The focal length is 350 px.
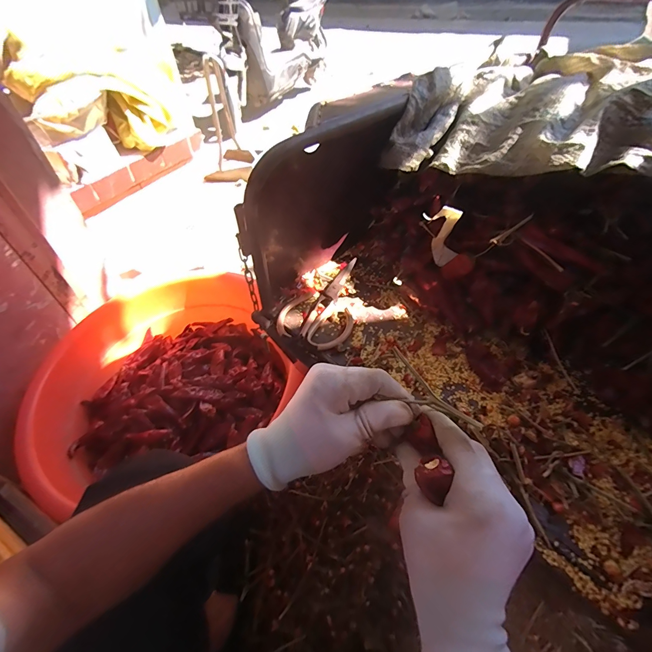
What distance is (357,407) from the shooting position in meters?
0.269

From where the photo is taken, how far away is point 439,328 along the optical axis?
49.9 centimetres

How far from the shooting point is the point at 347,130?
46.2cm

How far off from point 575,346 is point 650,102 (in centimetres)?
29.1

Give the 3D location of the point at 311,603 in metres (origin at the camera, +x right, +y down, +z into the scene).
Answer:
(-0.025, 0.484, 0.605)

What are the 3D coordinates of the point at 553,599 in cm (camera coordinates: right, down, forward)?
(41.1, 49.4, 62.5)

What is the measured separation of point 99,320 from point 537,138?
0.947m

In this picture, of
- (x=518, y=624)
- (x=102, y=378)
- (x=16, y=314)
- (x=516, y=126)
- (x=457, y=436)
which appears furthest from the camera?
(x=102, y=378)

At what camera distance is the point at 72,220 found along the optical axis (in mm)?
921

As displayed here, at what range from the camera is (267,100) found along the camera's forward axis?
223.2 centimetres

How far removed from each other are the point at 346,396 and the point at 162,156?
1390mm

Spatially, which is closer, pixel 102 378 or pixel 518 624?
pixel 518 624

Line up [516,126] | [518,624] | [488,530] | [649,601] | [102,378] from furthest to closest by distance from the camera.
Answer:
1. [102,378]
2. [518,624]
3. [516,126]
4. [649,601]
5. [488,530]

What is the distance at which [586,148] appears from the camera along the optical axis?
388mm

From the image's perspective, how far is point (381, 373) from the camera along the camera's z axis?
263mm

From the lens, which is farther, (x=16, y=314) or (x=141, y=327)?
(x=141, y=327)

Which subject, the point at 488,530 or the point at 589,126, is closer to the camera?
the point at 488,530

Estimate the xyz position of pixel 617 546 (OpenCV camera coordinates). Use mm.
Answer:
(261, 198, 311)

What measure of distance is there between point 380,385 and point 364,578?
1.745 feet

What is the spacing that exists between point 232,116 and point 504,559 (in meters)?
2.062

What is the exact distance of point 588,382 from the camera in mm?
432

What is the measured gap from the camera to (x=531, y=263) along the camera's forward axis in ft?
1.493

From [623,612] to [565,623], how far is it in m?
0.471
